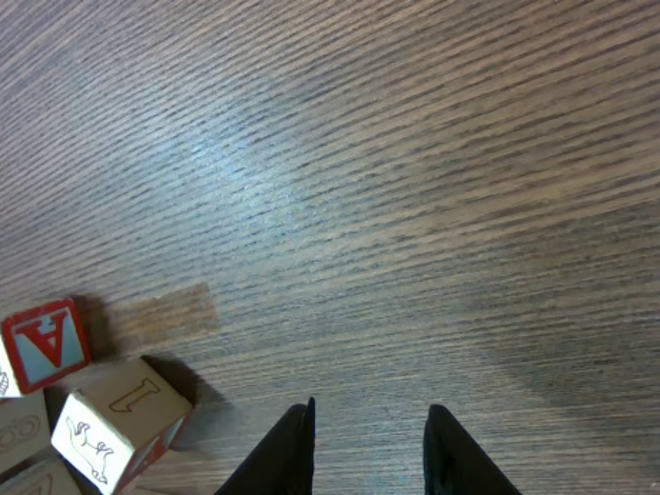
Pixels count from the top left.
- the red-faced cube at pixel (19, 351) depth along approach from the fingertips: 6.1 cm.
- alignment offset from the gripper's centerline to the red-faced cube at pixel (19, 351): 12.4 cm left, 2.7 cm down.
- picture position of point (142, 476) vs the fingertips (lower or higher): Lower.
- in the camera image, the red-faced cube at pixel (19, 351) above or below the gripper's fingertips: Above.
